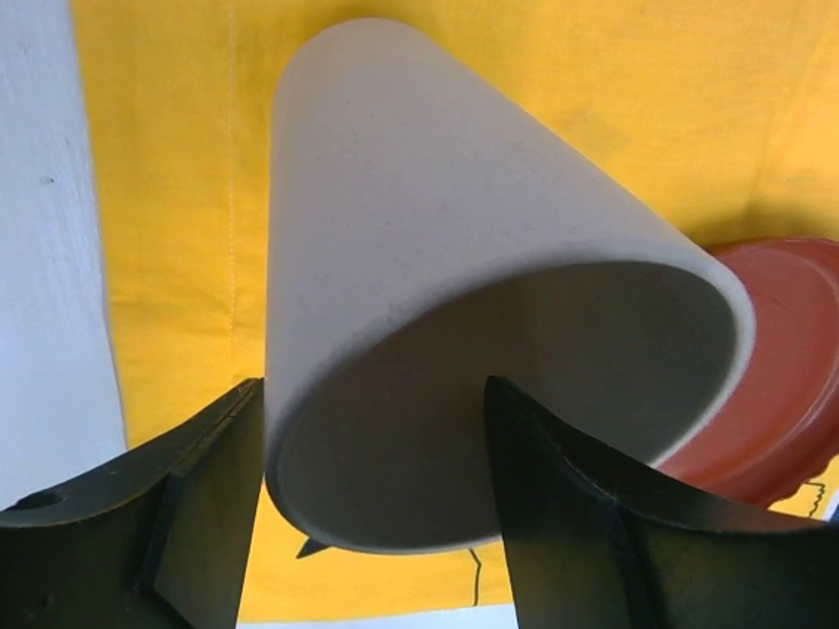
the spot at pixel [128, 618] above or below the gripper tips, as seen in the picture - below
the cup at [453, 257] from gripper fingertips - 3 in
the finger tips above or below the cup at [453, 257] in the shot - below
